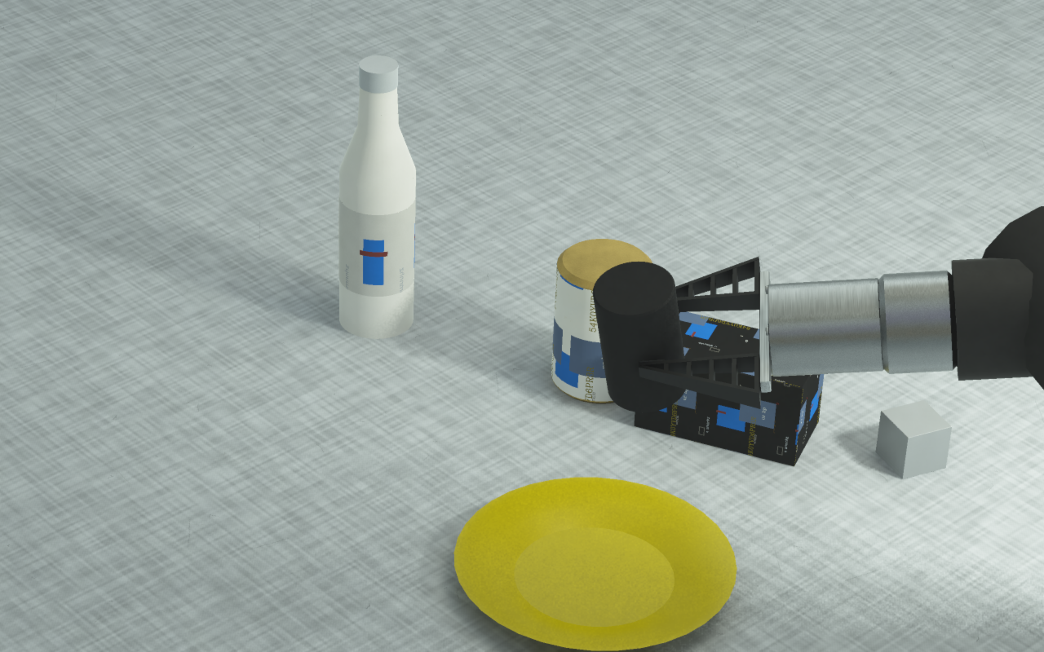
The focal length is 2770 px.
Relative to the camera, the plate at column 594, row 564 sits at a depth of 2.0 metres.
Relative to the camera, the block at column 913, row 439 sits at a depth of 2.1 metres.
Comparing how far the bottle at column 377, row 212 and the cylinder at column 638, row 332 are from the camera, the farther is the bottle.
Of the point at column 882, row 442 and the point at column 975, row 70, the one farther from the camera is the point at column 975, row 70.
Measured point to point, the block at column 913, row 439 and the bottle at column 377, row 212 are 0.4 metres apart.
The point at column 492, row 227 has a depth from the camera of 2.4 metres.
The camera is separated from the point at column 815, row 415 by 2.1 metres.
